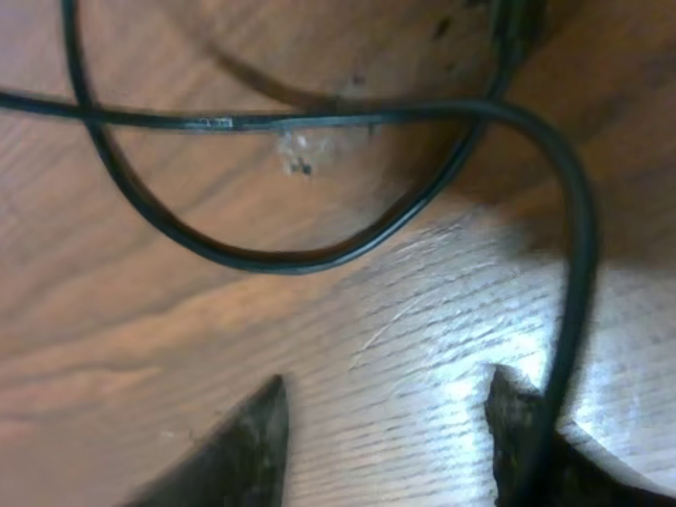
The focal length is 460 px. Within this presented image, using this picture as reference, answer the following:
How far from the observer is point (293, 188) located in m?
0.146

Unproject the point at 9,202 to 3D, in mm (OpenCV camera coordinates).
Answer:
(-139, -22, 206)

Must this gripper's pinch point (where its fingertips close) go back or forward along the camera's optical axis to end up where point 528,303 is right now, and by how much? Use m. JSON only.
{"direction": "forward", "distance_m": 0.029}

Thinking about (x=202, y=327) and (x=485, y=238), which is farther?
(x=202, y=327)

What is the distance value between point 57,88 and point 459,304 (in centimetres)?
16.5

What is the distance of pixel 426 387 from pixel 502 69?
0.317 feet

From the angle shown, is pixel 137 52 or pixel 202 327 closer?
pixel 137 52

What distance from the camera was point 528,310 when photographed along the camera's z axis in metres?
0.124

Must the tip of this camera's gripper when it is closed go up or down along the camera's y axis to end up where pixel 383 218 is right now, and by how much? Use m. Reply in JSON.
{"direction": "up", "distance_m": 0.045}

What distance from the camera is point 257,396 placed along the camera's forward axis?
0.083 meters

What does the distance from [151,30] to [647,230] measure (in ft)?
0.520

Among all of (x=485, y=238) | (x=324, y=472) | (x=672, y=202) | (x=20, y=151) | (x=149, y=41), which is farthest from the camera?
(x=20, y=151)

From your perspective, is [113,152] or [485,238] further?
[113,152]

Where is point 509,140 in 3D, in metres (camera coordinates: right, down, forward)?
(0.045, -0.029, 0.115)

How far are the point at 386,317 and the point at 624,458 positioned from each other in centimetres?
8.0

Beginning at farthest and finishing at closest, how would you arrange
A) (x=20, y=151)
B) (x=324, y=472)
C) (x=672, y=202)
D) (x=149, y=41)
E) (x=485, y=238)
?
(x=20, y=151) → (x=324, y=472) → (x=149, y=41) → (x=485, y=238) → (x=672, y=202)

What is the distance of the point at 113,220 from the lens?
0.601 feet

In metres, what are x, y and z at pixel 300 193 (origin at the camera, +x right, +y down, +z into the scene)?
(-0.011, -0.019, 0.145)

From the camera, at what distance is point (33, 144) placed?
0.190m

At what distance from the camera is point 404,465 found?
157mm

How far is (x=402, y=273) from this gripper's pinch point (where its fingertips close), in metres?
0.053

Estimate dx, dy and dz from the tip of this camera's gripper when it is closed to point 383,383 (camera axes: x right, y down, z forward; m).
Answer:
(0.007, 0.009, 0.057)

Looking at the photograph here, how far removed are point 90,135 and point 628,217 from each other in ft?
0.590

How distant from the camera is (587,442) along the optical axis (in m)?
0.127

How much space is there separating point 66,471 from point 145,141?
0.187 m

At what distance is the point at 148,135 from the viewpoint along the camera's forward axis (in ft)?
0.539

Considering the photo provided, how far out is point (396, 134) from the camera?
0.127 meters
